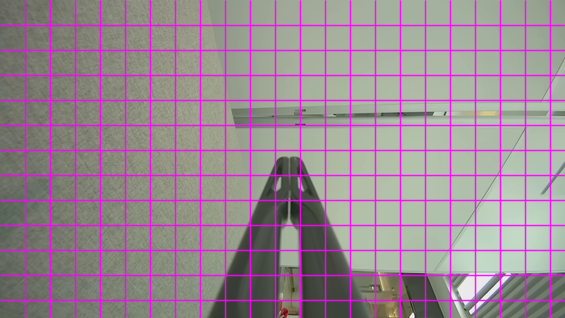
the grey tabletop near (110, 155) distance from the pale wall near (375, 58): 25.9 inches
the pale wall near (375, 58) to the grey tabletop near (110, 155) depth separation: 17.9 inches
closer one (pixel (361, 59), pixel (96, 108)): pixel (96, 108)
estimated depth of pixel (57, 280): 4.7 inches
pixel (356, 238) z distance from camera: 41.6 inches
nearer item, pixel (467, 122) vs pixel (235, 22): pixel (235, 22)
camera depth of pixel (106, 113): 5.9 inches
